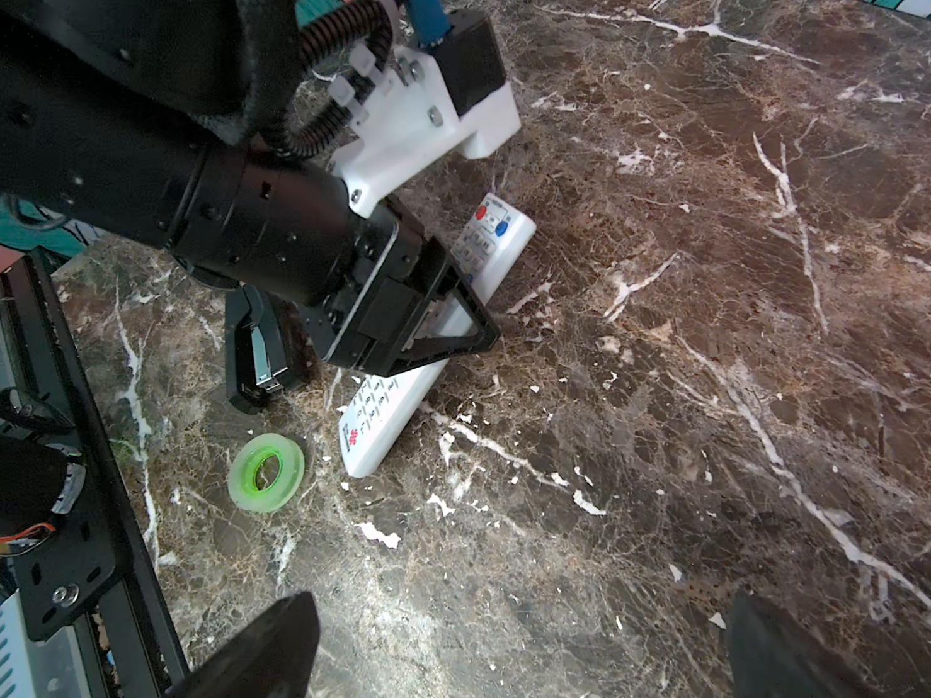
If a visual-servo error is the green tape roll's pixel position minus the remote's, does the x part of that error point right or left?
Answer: Left.
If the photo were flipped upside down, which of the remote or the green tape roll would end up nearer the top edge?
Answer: The green tape roll.
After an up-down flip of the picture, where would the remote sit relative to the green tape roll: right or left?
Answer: Right.
